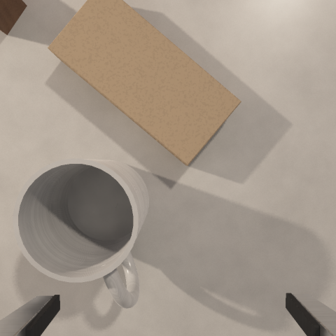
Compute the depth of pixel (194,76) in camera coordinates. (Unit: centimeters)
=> It's roughly 20.4 centimeters from the lens.
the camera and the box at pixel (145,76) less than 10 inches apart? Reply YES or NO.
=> YES.
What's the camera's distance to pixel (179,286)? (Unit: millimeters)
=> Roughly 234 millimeters from the viewpoint.
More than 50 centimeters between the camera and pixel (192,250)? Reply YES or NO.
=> NO.
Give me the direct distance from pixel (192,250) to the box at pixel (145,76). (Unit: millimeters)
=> Around 153 millimeters.
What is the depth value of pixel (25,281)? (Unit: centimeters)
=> Looks like 23.5 centimeters.
